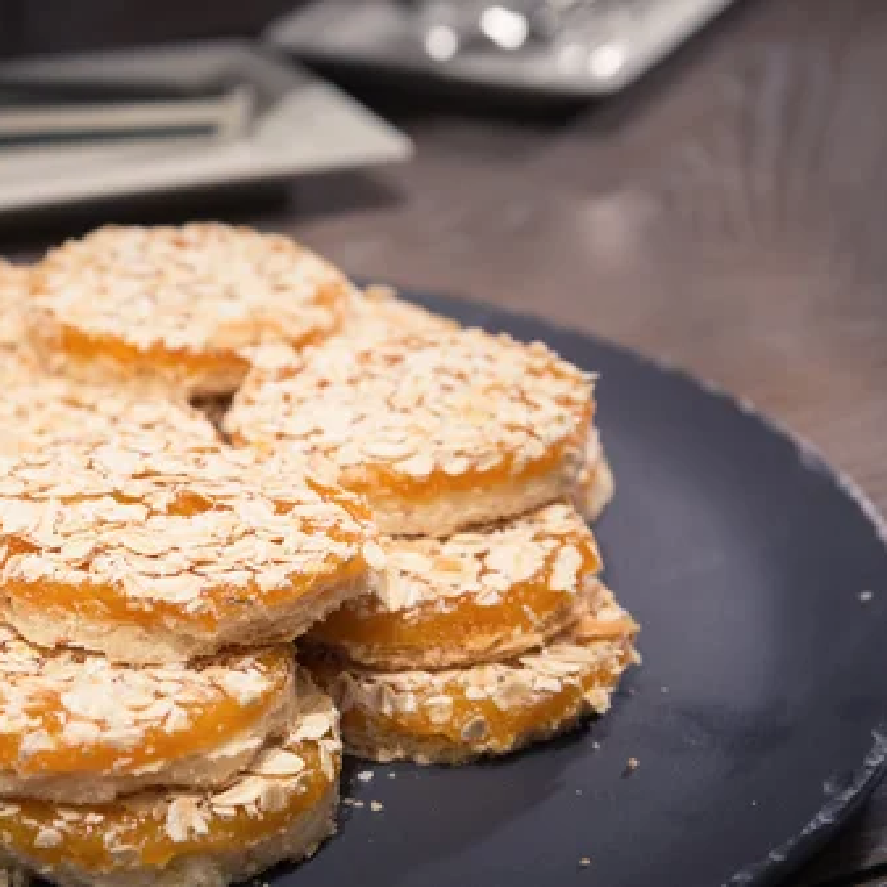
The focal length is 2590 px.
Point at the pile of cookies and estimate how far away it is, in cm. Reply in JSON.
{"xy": [456, 535], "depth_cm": 43.2}
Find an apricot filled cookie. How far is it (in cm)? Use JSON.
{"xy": [67, 704], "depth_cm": 37.6}
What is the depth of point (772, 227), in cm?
68.1
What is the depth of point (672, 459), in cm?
50.3
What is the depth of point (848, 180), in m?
0.72
